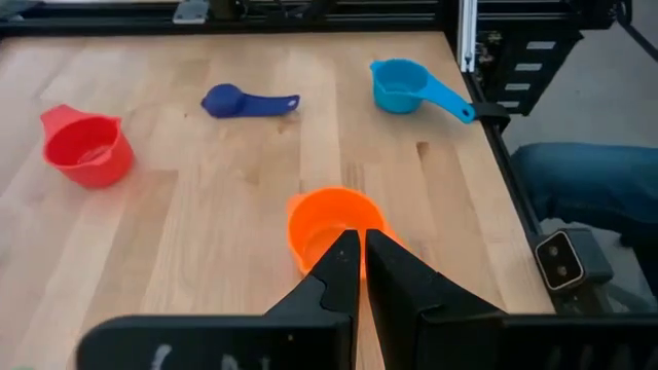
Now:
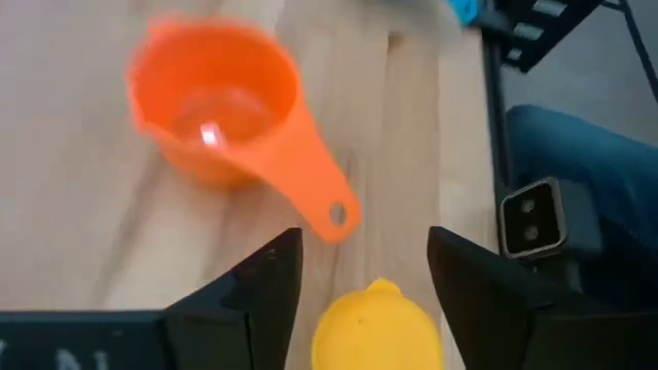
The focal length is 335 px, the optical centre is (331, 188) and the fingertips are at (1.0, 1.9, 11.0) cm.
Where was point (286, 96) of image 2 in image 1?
[372, 219]
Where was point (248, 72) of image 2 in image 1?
[344, 210]
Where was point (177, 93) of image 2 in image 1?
[306, 230]
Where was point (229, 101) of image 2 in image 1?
[334, 227]
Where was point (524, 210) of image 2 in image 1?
[552, 254]
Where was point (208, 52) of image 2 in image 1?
[320, 206]
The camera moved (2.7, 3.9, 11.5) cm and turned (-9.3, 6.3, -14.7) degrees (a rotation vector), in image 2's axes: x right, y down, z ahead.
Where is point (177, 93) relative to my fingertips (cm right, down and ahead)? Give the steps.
Same point in image 1: (306, 230)
Lens distortion: small
Without the rotation = (306, 230) rotated by (9.3, -6.3, 14.7) degrees = (266, 164)
Disparity in x = 266 - 177 = 89 px
Pixels from centre = 266 - 331 = -65 px
Depth = (focal length * move right - pixels from centre * move ahead) / disparity = (335 * 2.7 - (-65) * 11.5) / 89 = (904.5 - (-747.5)) / 89 = 1652 / 89 = 18.6 cm
Right of the camera = (x - centre x) * depth / focal length = (177 - 331) * 18.6 / 335 = -8.6 cm
Down from the camera = (y - centre y) * depth / focal length = (93 - 188) * 18.6 / 335 = -5.3 cm
Offset = (right, down, depth) - fingertips = (-8.6, -5.3, 18.6) - (1.0, 1.9, 11.0) = (-9.6, -7.2, 7.6) cm
Between the fingers? no
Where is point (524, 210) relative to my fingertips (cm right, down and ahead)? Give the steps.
Same point in image 1: (552, 254)
Lens distortion: small
Without the rotation = (552, 254) rotated by (9.3, -6.3, 14.7) degrees = (483, 242)
Disparity in x = 483 - 524 = -41 px
Pixels from centre = 483 - 331 = 152 px
Depth = (focal length * move right - pixels from centre * move ahead) / disparity = (335 * 2.7 - 152 * 11.5) / (-41) = (904.5 - 1748) / (-41) = -843.5 / (-41) = 20.6 cm
Right of the camera = (x - centre x) * depth / focal length = (524 - 331) * 20.6 / 335 = 11.9 cm
Down from the camera = (y - centre y) * depth / focal length = (210 - 188) * 20.6 / 335 = 1.4 cm
Offset = (right, down, depth) - fingertips = (11.9, 1.4, 20.6) - (1.0, 1.9, 11.0) = (10.9, -0.5, 9.6) cm
Between the fingers? no
